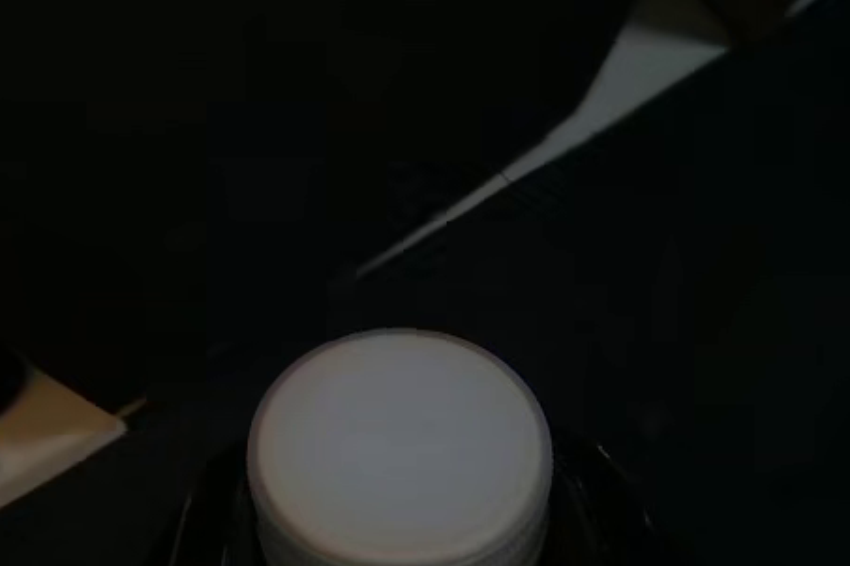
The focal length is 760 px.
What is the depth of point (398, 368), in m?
0.093
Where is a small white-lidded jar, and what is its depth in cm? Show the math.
Position in the image: (398, 450)
Opposite edges: (264, 546), (541, 544)
Span in the image = sqrt((541 - 264)^2 + (546 - 544)^2) = 277 px
True span: about 3.0 cm
Depth = focal length * true span / span in the image = 760 * 3.0 / 277 = 8.2 cm
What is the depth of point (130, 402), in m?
0.616
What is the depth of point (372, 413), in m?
0.089
